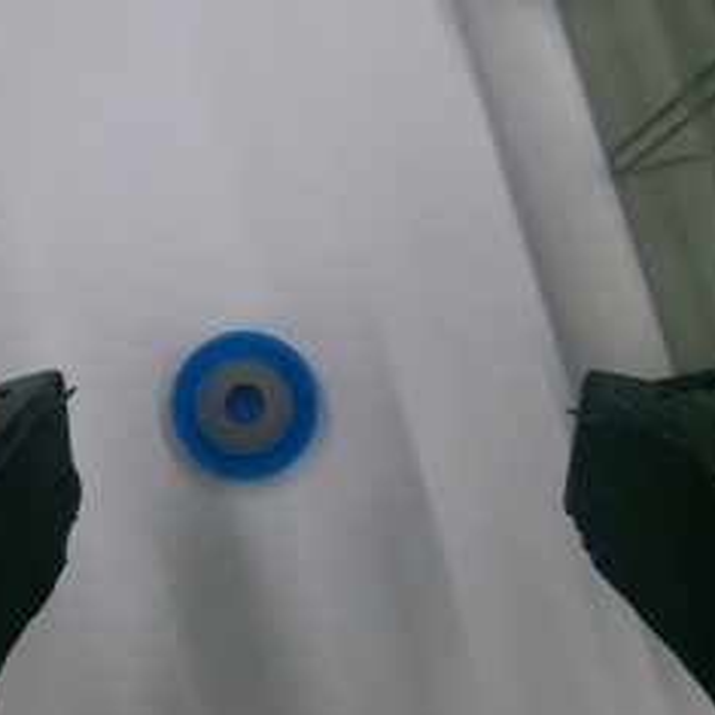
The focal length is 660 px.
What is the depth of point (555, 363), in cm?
13.8
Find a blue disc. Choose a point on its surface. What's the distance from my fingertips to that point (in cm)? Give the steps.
Where the fingertips would meet: pixel (312, 403), depth ≈ 11.2 cm
Blue disc: pixel (244, 390), depth ≈ 13.2 cm
Forward = object depth − fingertip depth = 13.2 − 11.2 = 2.0 cm
Right of the fingertips ≈ -1.2 cm
Down from the fingertips ≈ -0.1 cm
Distance = √(forward² + right² + down²) = √(2.0² + (-1.2)² + (-0.1)²) = 2.3 cm
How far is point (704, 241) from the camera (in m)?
0.116
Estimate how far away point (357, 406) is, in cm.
13.7
